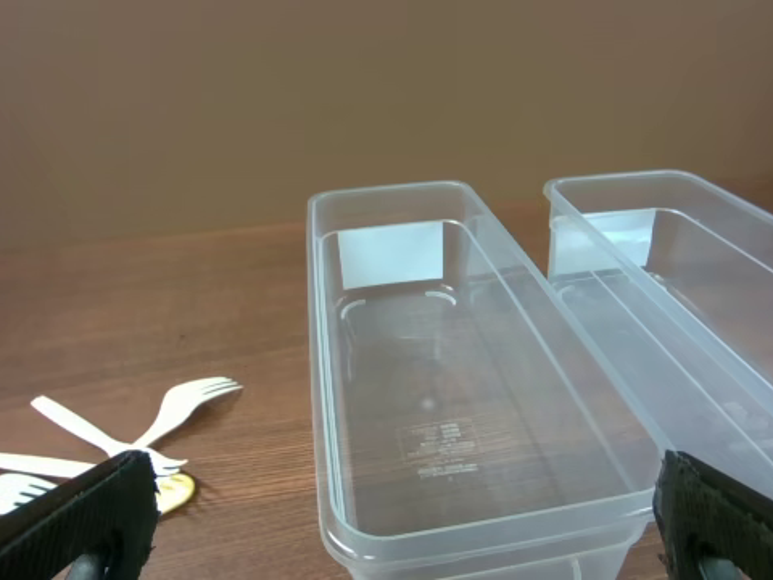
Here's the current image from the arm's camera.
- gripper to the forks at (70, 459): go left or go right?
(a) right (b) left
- b
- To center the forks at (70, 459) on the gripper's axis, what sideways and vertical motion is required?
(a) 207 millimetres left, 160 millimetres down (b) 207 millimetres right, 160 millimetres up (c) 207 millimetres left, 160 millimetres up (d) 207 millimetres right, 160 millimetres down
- a
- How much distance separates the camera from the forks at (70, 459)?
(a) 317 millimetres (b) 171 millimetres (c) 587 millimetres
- a
